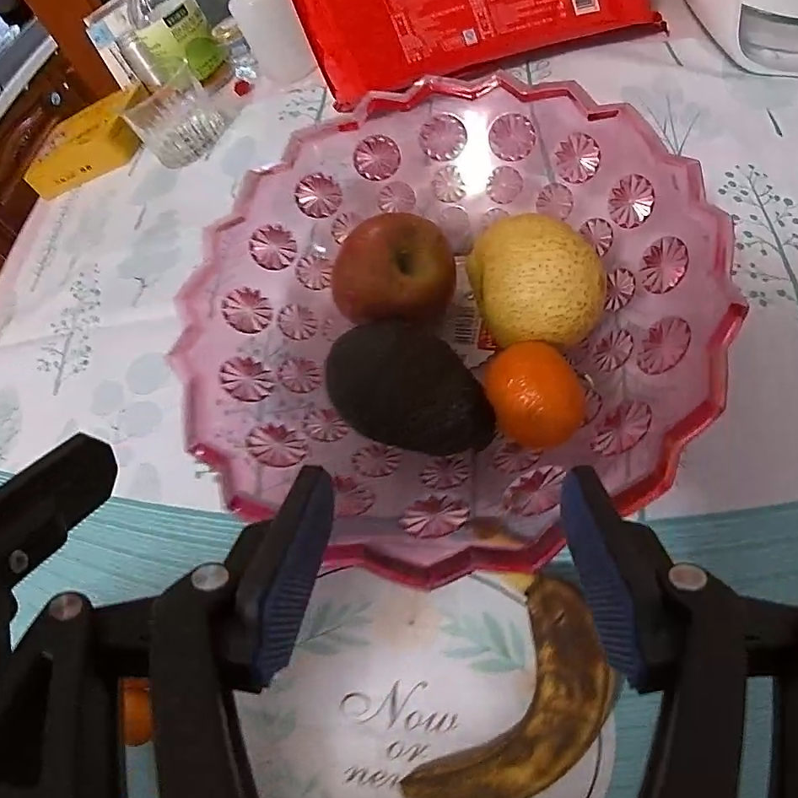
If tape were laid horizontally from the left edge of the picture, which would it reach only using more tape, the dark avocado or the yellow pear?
the yellow pear
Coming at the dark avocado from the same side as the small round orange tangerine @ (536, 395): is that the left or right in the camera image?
right
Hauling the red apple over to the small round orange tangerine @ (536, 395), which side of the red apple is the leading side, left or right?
right
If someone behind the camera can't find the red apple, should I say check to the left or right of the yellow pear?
left
